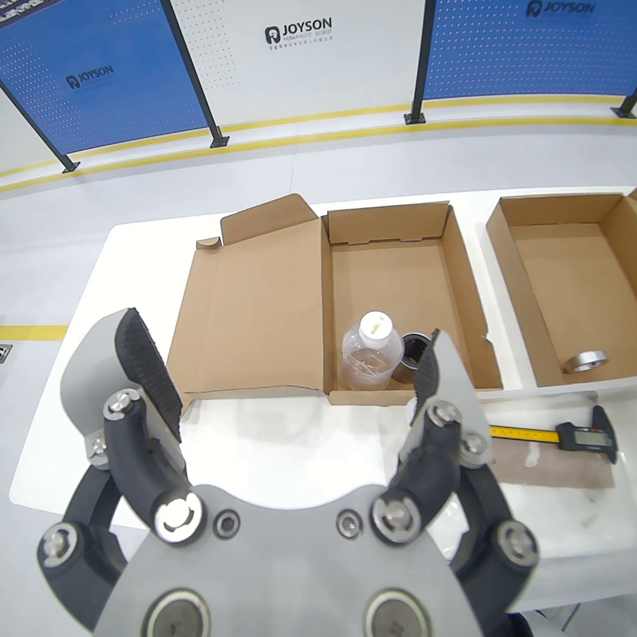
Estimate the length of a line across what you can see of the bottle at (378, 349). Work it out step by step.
Actual size ~ 6.7 cm
Edges: (342, 351), (403, 349)
Apparent size = sqrt((403 - 342)**2 + (351 - 349)**2) = 61 px
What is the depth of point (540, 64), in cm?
165.5
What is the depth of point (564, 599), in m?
0.28
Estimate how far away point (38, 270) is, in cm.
184.7
